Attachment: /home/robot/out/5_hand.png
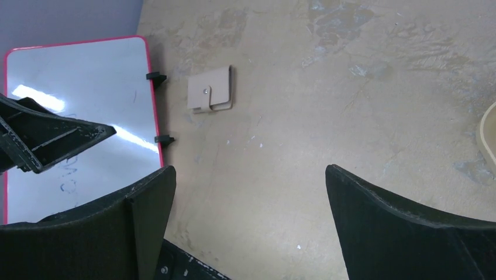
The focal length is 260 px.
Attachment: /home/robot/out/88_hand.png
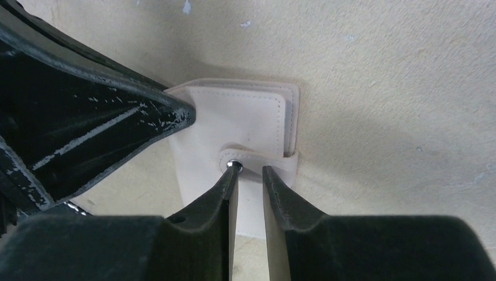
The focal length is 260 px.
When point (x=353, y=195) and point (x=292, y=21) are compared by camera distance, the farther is point (x=353, y=195).
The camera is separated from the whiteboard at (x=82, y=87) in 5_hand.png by 542 mm.
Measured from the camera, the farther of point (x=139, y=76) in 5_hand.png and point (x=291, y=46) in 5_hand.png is point (x=139, y=76) in 5_hand.png.
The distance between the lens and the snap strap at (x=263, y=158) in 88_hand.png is 148 mm.
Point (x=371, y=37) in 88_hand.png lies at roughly 123 mm from the camera.
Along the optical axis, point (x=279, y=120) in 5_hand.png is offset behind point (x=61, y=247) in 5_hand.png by 345 mm.
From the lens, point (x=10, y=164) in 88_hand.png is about 85 mm away.
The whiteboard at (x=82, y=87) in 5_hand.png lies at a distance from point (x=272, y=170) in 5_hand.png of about 453 mm.
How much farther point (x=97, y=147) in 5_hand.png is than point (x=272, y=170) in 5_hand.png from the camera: 118 mm.
